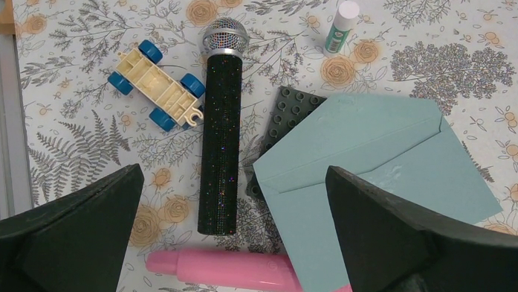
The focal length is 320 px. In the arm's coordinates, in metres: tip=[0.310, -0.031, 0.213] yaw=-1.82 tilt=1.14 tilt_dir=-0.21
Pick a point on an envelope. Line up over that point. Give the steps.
Envelope: pixel (383, 136)
Where the gripper would land: (249, 200)
Error right in the image ≈ 0.140 m
Error up in the image ≈ 0.062 m
Image right, in the arm's axes = (cos(yaw), sin(yaw)) = (cos(-1.82), sin(-1.82)) = (-0.247, -0.969)
Image up, in the arm's axes = (-sin(yaw), cos(yaw)) = (0.969, -0.247)
Move = error right * image right + error up * image up = 0.140 * (-0.247, -0.969) + 0.062 * (0.969, -0.247) = (0.025, -0.151) m
New position = tip + move = (0.310, -0.031) + (0.025, -0.151) = (0.335, -0.182) m
Distance to move = sqrt(0.025^2 + (-0.151)^2) = 0.153 m
Lined up before moving (within 0.02 m)? 0.153 >= 0.02, so no
